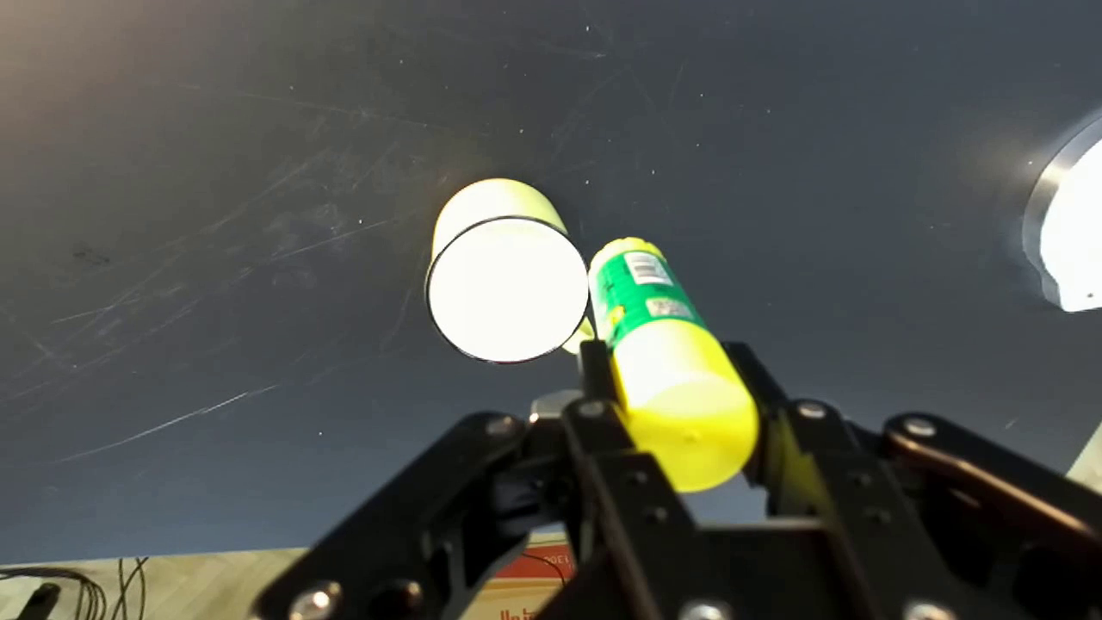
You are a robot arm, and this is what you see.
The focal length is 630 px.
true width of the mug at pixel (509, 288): 8.8 centimetres
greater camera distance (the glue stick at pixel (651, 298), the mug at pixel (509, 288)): the mug
